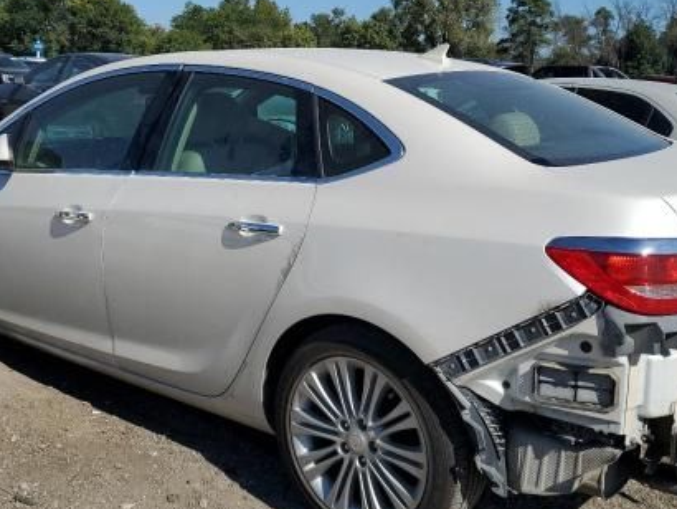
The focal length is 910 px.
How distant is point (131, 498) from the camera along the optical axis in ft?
11.4

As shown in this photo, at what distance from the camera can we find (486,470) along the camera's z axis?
2729mm

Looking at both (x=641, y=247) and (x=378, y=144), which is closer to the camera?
(x=641, y=247)

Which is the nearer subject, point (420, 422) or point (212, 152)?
point (420, 422)

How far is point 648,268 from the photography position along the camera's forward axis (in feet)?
8.23

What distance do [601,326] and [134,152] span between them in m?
2.08

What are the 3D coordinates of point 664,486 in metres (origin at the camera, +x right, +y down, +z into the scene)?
(0.96, 0.69, 2.72)

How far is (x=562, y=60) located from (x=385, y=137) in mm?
64689

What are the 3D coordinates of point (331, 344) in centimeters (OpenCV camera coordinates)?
(-2, 30, 302)

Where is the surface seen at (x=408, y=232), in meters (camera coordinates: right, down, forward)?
(0.22, -0.07, 2.83)

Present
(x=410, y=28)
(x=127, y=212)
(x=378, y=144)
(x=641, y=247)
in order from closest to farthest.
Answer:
(x=641, y=247) → (x=378, y=144) → (x=127, y=212) → (x=410, y=28)

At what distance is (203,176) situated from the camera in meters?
3.46

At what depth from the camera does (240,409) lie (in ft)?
11.2

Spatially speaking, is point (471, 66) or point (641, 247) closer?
point (641, 247)

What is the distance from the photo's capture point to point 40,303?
13.3 ft

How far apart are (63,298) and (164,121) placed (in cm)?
91

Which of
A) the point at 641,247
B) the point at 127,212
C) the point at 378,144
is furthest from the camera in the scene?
the point at 127,212

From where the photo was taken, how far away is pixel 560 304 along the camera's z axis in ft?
8.35

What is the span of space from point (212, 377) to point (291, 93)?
1108mm

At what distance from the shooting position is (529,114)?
131 inches

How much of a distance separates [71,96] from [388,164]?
1.86 metres

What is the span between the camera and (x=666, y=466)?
269 centimetres

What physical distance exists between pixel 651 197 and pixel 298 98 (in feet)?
4.38
